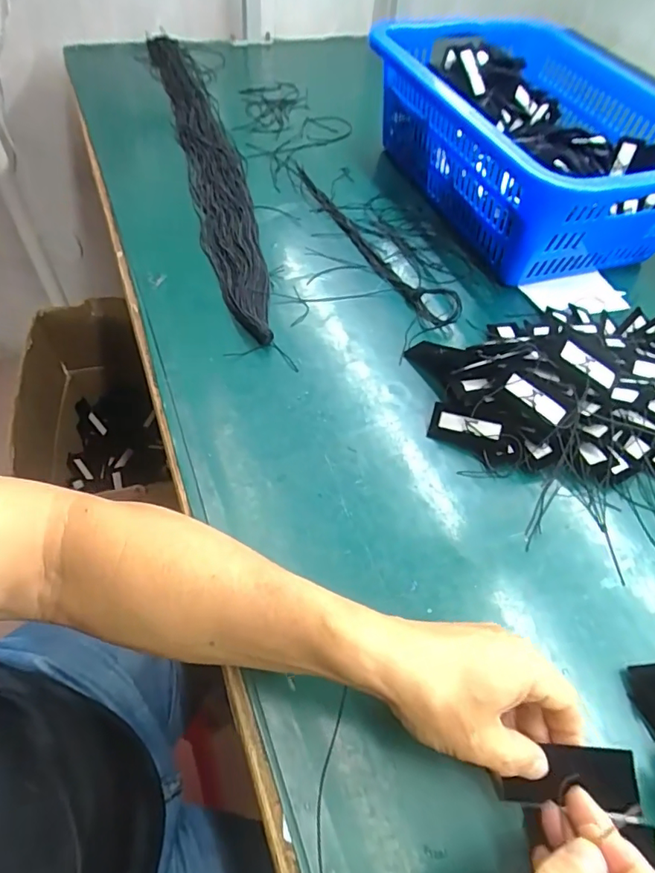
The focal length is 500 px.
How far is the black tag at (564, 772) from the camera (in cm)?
29.5
